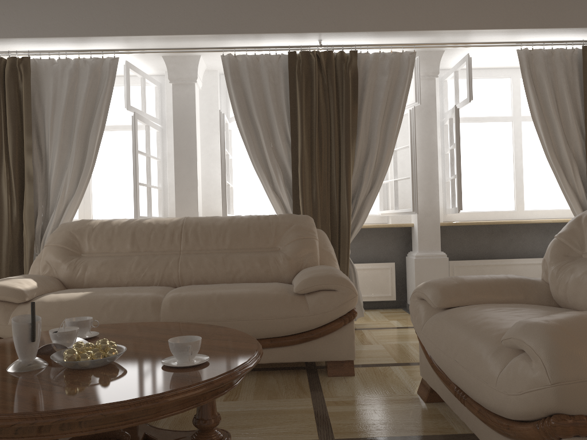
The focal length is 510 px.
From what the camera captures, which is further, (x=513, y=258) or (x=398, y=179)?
(x=513, y=258)

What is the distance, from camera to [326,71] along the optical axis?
406 centimetres

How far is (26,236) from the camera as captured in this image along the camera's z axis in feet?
13.0

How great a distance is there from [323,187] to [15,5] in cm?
273

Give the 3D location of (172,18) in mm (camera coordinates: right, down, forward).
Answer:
(-927, -1548, 3904)

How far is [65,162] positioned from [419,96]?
2.97m

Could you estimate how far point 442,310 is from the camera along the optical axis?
219 cm

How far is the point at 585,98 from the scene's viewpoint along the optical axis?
4099 millimetres

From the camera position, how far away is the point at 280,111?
161 inches

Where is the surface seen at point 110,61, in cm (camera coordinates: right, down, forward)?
(-146, -127, 405)

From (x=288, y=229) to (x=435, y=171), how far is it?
178 cm

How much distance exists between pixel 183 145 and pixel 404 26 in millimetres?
2074

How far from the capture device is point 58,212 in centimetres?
404

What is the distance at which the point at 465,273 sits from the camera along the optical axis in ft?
15.6

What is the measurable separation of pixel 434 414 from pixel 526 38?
335 centimetres

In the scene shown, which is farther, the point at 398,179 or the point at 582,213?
the point at 398,179

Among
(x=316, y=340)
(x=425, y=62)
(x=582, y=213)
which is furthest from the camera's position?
(x=425, y=62)

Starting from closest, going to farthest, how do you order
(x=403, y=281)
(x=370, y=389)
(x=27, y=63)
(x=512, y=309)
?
(x=512, y=309) → (x=370, y=389) → (x=27, y=63) → (x=403, y=281)

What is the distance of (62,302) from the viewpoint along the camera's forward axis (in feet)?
8.87

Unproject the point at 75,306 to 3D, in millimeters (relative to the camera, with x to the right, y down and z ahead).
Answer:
(-1152, 456, 2685)

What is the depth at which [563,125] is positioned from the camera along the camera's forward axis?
4.20m

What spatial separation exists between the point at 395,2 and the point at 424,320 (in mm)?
2762

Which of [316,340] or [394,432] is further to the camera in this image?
[316,340]
